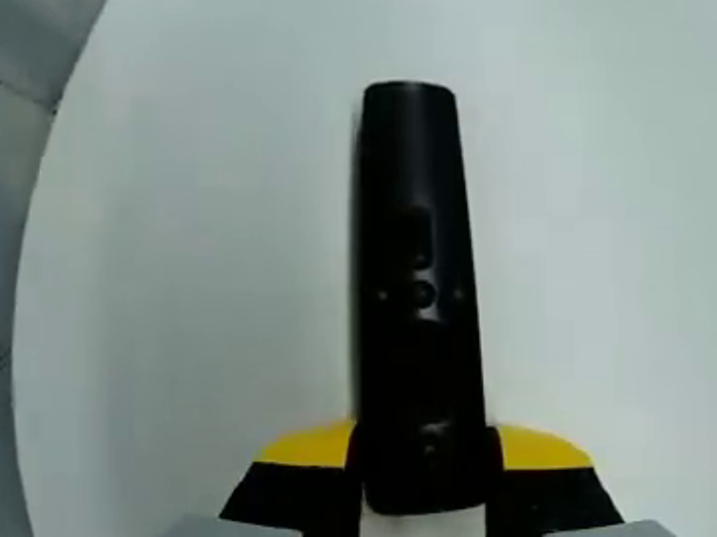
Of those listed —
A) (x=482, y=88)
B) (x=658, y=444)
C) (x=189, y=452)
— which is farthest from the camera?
(x=482, y=88)

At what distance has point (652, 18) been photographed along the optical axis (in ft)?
0.53

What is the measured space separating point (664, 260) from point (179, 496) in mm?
203

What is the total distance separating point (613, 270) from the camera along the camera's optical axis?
130 millimetres

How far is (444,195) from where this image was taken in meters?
0.13

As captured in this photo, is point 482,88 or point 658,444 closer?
point 658,444

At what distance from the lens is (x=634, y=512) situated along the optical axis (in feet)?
0.34

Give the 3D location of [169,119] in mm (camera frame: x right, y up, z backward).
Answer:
(-95, 69, -183)

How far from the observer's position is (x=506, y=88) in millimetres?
159

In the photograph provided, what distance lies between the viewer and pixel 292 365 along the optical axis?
0.14 metres

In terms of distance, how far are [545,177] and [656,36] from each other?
0.12 metres

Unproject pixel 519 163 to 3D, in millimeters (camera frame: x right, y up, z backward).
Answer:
(61, 40, -148)

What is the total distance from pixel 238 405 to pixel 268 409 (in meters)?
0.01

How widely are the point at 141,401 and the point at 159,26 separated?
0.21 meters

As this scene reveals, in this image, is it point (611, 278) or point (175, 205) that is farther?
point (175, 205)

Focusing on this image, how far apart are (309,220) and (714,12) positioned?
0.28 m

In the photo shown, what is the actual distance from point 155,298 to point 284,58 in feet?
0.41

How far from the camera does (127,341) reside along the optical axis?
0.15 meters

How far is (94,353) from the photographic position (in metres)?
0.15

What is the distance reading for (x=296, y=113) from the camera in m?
0.17

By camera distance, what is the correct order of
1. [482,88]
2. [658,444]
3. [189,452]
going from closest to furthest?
1. [658,444]
2. [189,452]
3. [482,88]

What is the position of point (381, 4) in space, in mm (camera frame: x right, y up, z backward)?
(8, 135, -185)

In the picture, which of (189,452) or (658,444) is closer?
(658,444)
